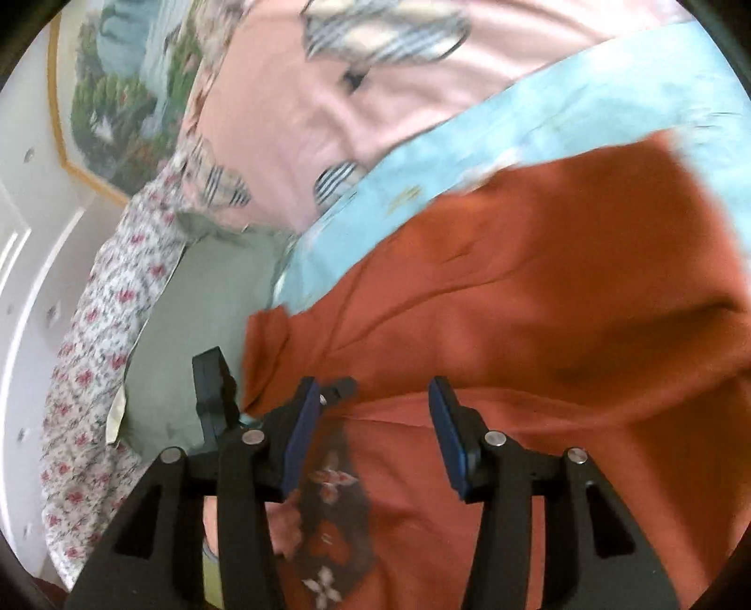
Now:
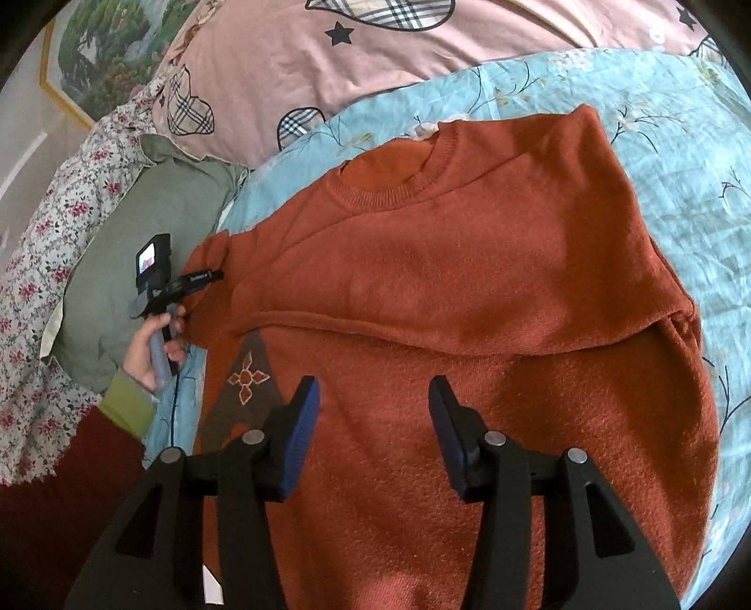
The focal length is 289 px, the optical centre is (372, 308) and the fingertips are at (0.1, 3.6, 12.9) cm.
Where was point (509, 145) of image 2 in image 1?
[575, 182]
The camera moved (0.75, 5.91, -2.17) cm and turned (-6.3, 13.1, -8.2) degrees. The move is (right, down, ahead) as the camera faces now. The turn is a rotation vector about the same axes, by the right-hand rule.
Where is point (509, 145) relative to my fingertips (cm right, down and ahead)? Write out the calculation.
Match in image 1: (575, 182)
Lens distortion: too large to triangulate
Estimated depth ~ 22.0 cm
Right of the camera ~ 13.0 cm
Down from the camera ~ -15.5 cm
Offset = (right, down, depth) - fingertips = (13.0, -15.5, 22.0) - (0.1, 3.6, 12.9) = (12.9, -19.1, 9.1) cm
Between the fingers? no
